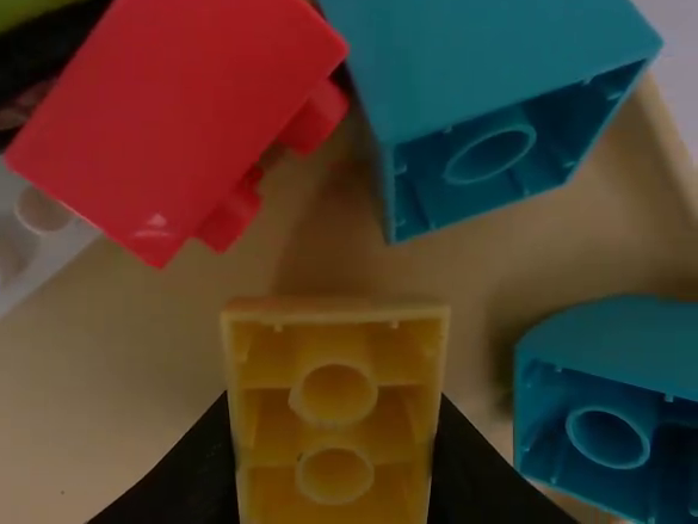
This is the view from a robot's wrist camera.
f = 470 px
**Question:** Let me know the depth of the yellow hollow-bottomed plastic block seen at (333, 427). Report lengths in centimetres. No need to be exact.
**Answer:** 8

